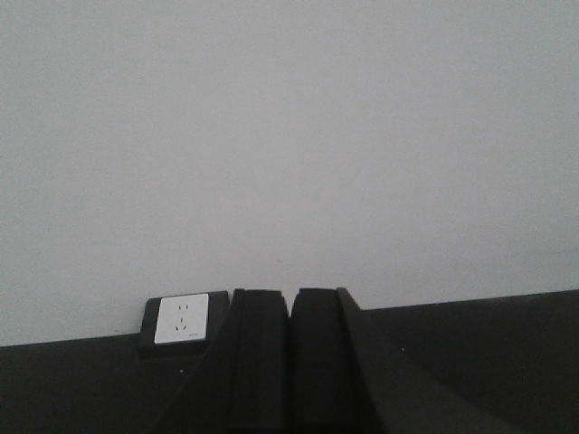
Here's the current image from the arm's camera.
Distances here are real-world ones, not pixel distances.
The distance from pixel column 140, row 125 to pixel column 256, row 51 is 0.229m.
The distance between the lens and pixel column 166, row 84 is 0.737m.
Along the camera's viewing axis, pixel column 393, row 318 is 0.774m out.
